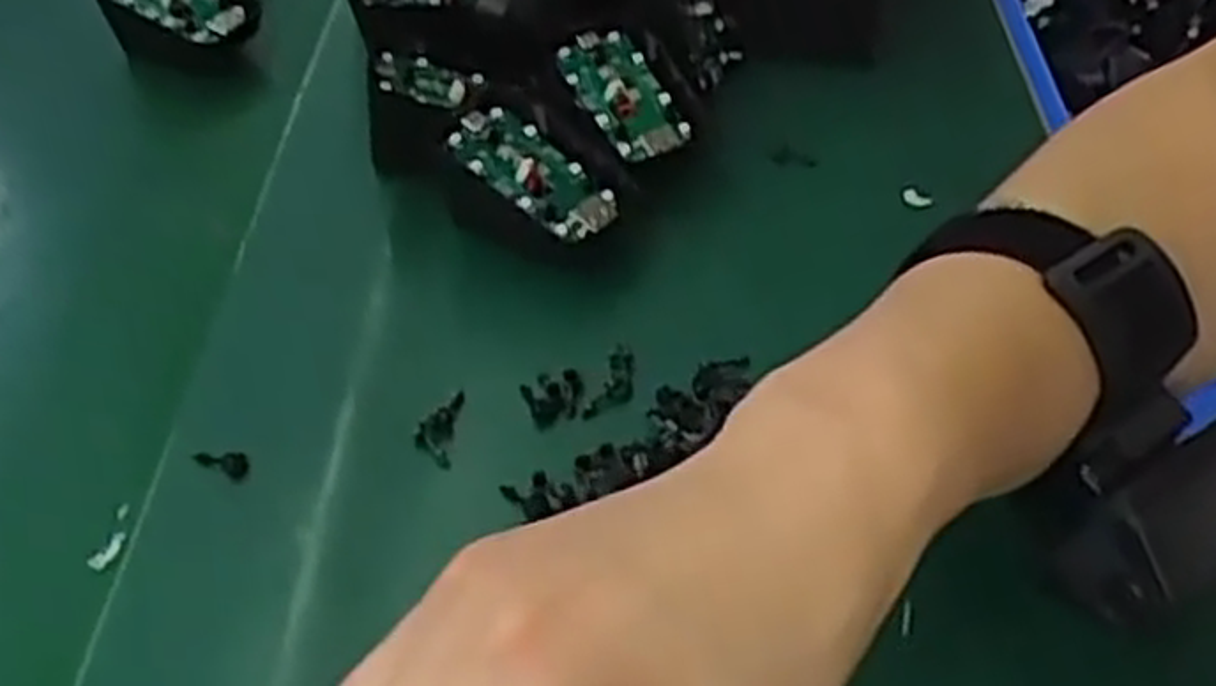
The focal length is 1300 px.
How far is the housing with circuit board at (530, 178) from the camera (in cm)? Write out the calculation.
Edges: (459, 117), (599, 233)
Real span ≈ 6.4 cm
Span in pixels = sqrt((599 - 459)^2 + (233 - 117)^2) = 182 px
Distance from the camera = focal length * real span / span in pixels = 1300 * 6.4 / 182 = 45.7 cm
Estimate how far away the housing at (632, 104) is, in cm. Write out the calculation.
Edges: (581, 34), (661, 155)
Real span ≈ 5.5 cm
Span in pixels = sqrt((661 - 581)^2 + (155 - 34)^2) = 145 px
Distance from the camera = focal length * real span / span in pixels = 1300 * 5.5 / 145 = 49.3 cm
